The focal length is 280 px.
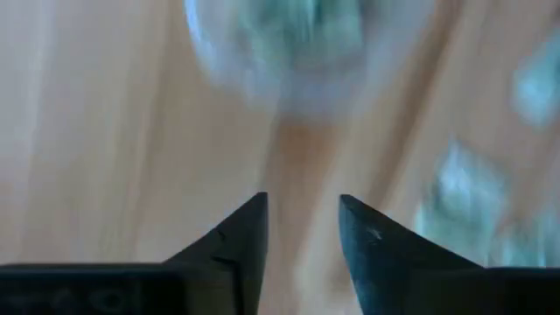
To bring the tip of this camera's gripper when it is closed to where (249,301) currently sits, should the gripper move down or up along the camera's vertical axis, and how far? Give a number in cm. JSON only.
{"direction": "down", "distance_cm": 1.8}

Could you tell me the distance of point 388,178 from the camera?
19.0 centimetres

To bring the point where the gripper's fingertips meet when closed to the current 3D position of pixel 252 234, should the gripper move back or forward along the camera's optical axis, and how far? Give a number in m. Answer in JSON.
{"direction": "back", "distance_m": 0.036}

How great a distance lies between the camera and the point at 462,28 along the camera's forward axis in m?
0.172

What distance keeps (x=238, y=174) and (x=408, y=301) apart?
137mm

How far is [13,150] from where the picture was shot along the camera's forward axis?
171mm

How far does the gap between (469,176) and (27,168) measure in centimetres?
28.6

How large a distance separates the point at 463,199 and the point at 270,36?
0.168 m

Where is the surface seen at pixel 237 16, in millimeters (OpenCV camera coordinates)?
(-26, -83, 163)

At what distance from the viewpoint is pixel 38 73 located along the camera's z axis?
16.2 cm

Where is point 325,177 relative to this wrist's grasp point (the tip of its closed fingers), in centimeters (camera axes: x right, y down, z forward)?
(1.9, -0.8, 7.8)

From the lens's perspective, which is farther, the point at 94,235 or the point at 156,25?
the point at 94,235

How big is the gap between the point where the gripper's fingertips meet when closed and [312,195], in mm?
81

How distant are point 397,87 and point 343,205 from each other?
11.2 cm

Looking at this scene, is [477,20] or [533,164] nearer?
[477,20]

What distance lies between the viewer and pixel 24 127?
0.168 metres

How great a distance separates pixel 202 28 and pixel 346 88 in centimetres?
9.3

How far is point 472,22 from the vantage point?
171 mm

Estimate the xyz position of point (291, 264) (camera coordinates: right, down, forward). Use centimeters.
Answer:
(0.7, 7.4, 20.0)

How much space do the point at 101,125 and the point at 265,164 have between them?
103 mm

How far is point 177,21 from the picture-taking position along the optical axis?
0.161m

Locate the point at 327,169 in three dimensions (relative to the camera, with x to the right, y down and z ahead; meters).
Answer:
(0.030, 0.006, 0.186)

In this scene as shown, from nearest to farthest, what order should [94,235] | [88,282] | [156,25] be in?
[88,282], [156,25], [94,235]

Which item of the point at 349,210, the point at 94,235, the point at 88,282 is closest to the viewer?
the point at 88,282

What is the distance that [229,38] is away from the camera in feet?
0.542

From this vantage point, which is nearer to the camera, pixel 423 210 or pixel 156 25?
pixel 156 25

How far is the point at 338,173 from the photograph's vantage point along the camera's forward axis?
187 mm
